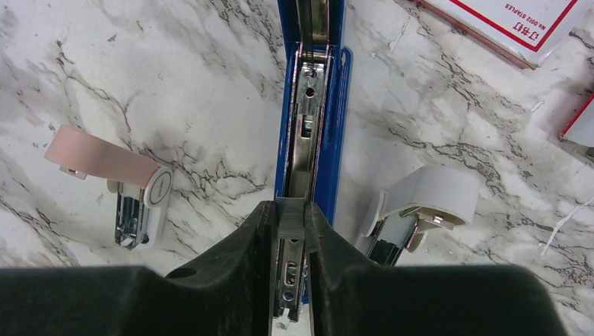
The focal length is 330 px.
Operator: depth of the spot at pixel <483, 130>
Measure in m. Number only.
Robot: 0.162
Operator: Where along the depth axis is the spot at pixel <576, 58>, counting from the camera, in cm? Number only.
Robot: 14.6
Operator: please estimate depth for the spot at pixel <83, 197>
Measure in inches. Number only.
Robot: 8.8
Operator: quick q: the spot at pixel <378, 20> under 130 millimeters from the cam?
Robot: no
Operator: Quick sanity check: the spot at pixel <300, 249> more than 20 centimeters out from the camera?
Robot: no
